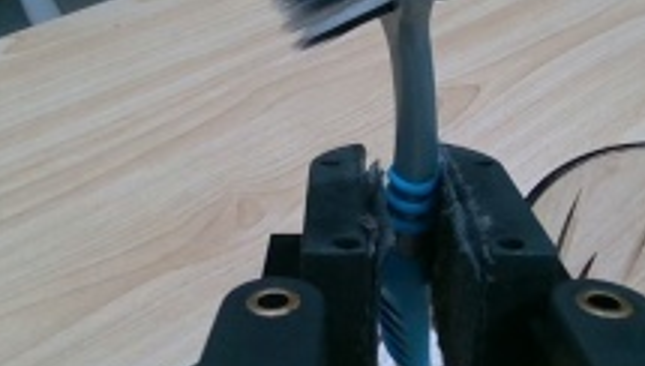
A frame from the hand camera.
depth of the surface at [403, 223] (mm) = 98
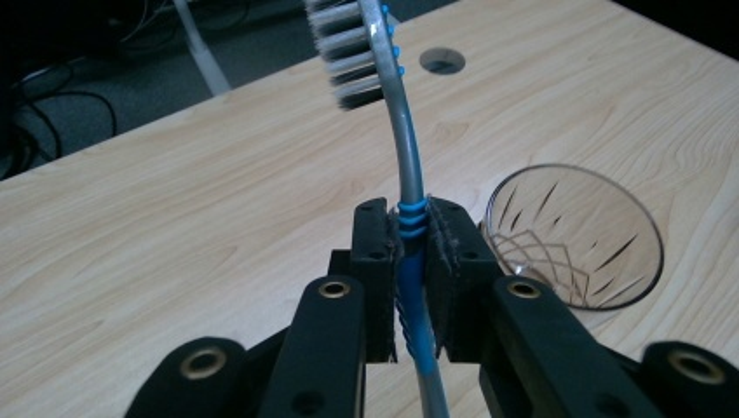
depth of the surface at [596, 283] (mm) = 214
